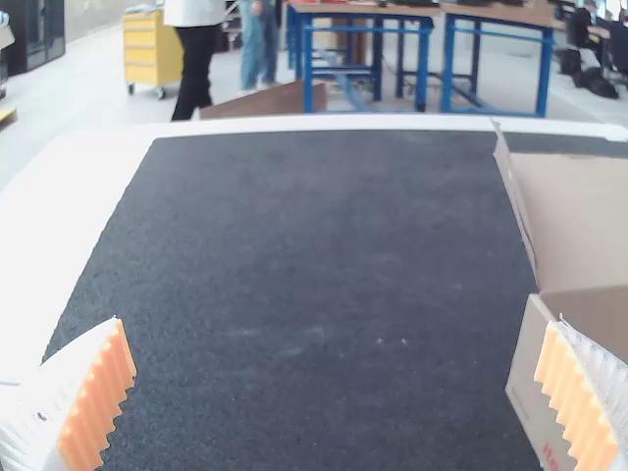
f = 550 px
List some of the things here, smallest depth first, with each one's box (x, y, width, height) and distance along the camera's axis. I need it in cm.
open cardboard box: [495, 129, 133, 342], 36.3 cm
blue metal frame workbench: [435, 4, 119, 114], 288.8 cm
yellow drawer cabinet: [124, 10, 59, 89], 424.6 cm
black backpack: [589, 77, 30, 22], 580.1 cm
black backpack: [559, 49, 22, 27], 623.1 cm

